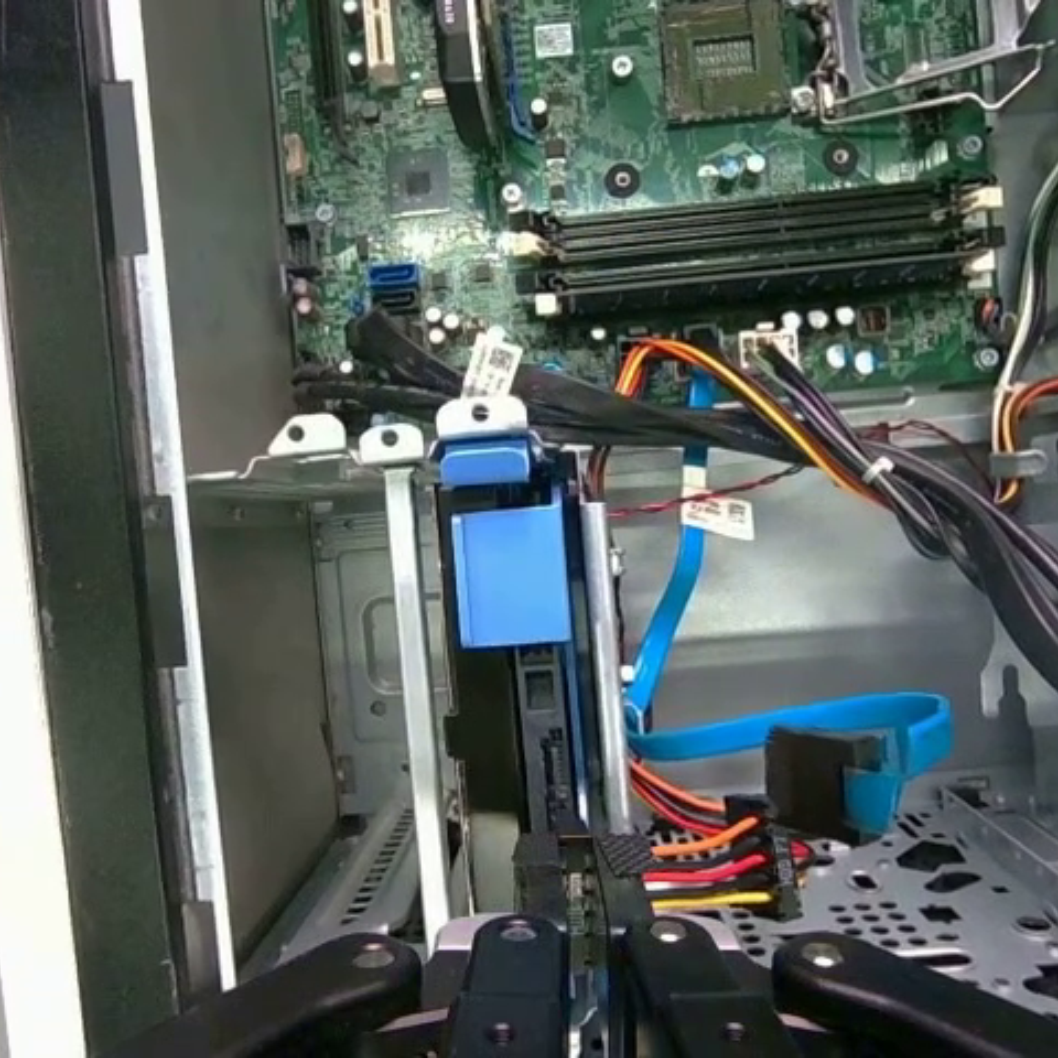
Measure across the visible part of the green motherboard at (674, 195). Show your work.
Physical size ~ 23.2 cm
Endpoints: (285, 195), (970, 195)
Size in the image = 970 - 285 = 685 px
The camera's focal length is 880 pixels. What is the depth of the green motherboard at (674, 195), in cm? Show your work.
Distance = focal length * physical size / size in the image = 880 * 23.2 / 685 = 29.8 cm
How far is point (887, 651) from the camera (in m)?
0.320
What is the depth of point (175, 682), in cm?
16.2
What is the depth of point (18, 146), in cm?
15.4
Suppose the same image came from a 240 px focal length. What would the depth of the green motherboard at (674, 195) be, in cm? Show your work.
Distance = focal length * physical size / size in the image = 240 * 23.2 / 685 = 8.1 cm
